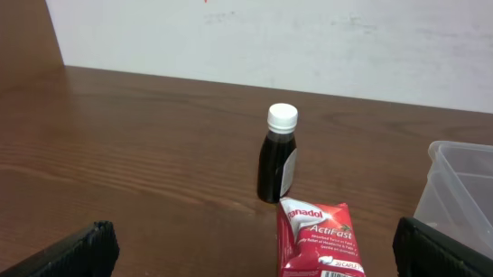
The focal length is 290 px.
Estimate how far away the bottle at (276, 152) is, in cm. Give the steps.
Physical size ≈ 3.7 cm
Edge pixels: (261, 150), (295, 156)
Size in pixels = √((295 - 261)² + (156 - 150)²) = 35 px
Distance = focal length × physical size / size in pixels = 290 × 3.7 / 35 = 30.7 cm
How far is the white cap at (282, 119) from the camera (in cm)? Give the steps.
Physical size ≈ 3.1 cm
Edge pixels: (282, 103), (282, 133)
Size in pixels = 133 - 103 = 30 px
Distance = focal length × physical size / size in pixels = 290 × 3.1 / 30 = 30.0 cm
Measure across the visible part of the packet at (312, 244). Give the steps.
Physical size ≈ 7.1 cm
Edge pixels: (278, 244), (356, 245)
Size in pixels = √((356 - 278)² + (245 - 244)²) = 78 px
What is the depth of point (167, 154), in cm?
41.1
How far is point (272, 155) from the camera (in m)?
0.311
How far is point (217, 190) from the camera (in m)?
0.355
